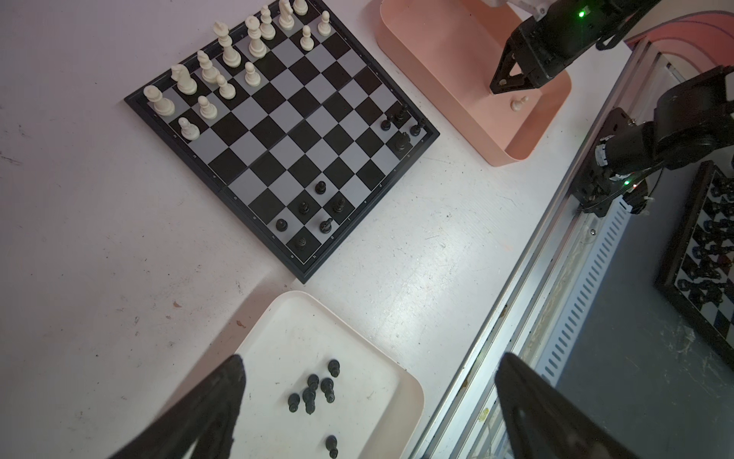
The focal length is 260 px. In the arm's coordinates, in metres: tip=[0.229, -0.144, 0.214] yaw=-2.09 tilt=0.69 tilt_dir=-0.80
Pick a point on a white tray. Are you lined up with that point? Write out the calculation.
White tray: at (299, 335)
Spot straight below the gripper: (325, 312)
Offset right in the image ≈ -0.026 m
Offset up in the image ≈ -0.023 m
Image right, in the arm's axes = (cos(yaw), sin(yaw)) = (cos(-2.09), sin(-2.09)) = (-0.496, -0.868)
Image up, in the arm's axes = (-sin(yaw), cos(yaw)) = (0.868, -0.496)
Move = offset right * image right + offset up * image up = -0.026 * (-0.496, -0.868) + (-0.023) * (0.868, -0.496) = (-0.007, 0.034) m
New position = tip + move = (0.229, -0.144) + (-0.007, 0.034) = (0.222, -0.110) m
Length of the move = sqrt((-0.007)^2 + 0.034^2) = 0.035 m
Lined up (within 0.02 m)? 0.035 >= 0.02, so no
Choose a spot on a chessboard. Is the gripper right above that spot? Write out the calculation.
Chessboard: at (302, 132)
Spot straight below the gripper: (325, 312)
Offset right in the image ≈ -0.034 m
Offset up in the image ≈ 0.188 m
Image right, in the arm's axes = (cos(yaw), sin(yaw)) = (cos(-2.09), sin(-2.09)) = (-0.496, -0.868)
Image up, in the arm's axes = (-sin(yaw), cos(yaw)) = (0.868, -0.496)
Move = offset right * image right + offset up * image up = -0.034 * (-0.496, -0.868) + 0.188 * (0.868, -0.496) = (0.180, -0.064) m
New position = tip + move = (0.229, -0.144) + (0.180, -0.064) = (0.409, -0.208) m
Length of the move = sqrt(0.180^2 + (-0.064)^2) = 0.191 m
Lined up (within 0.02 m)? 0.191 >= 0.02, so no
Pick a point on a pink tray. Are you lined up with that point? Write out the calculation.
Pink tray: at (442, 39)
Spot straight below the gripper: (325, 312)
Offset right in the image ≈ 0.164 m
Offset up in the image ≈ 0.368 m
Image right, in the arm's axes = (cos(yaw), sin(yaw)) = (cos(-2.09), sin(-2.09)) = (-0.496, -0.868)
Image up, in the arm's axes = (-sin(yaw), cos(yaw)) = (0.868, -0.496)
Move = offset right * image right + offset up * image up = 0.164 * (-0.496, -0.868) + 0.368 * (0.868, -0.496) = (0.238, -0.325) m
New position = tip + move = (0.229, -0.144) + (0.238, -0.325) = (0.467, -0.469) m
Length of the move = sqrt(0.238^2 + (-0.325)^2) = 0.403 m
Lined up (within 0.02 m)? 0.403 >= 0.02, so no
